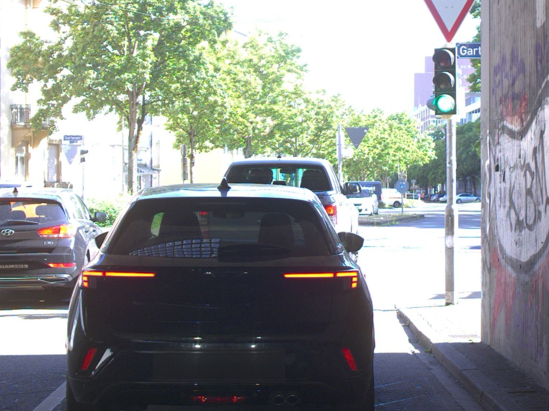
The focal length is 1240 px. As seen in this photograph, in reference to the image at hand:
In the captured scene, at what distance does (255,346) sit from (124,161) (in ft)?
216

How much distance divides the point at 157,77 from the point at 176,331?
42998mm

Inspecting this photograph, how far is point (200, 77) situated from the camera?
5590 centimetres

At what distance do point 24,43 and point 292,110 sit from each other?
21.1 m

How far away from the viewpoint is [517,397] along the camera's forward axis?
28.4 ft

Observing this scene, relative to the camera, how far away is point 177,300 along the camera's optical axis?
676 cm

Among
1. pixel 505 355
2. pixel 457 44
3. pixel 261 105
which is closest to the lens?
pixel 505 355

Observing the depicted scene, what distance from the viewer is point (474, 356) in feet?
35.4

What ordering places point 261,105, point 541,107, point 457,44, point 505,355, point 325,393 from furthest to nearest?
point 261,105, point 457,44, point 505,355, point 541,107, point 325,393

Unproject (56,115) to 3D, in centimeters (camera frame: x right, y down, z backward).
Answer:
(-947, -388, -5421)

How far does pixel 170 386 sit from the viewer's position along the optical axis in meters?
6.23

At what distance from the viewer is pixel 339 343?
6641mm

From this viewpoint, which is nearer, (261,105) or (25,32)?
(25,32)

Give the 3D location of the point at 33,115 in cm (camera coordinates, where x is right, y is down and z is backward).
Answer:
(-1113, -413, -5761)

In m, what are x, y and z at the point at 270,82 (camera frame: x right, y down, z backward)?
(-0.22, -6.14, -62.40)

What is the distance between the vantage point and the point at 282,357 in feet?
21.4

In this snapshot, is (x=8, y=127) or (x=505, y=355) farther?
(x=8, y=127)

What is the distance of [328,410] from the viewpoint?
657cm

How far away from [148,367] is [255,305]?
0.65 m

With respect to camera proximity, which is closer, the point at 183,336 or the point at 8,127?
the point at 183,336

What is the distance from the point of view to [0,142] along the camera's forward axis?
2206 inches

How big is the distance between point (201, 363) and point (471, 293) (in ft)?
36.1

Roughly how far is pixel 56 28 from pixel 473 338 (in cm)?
5173
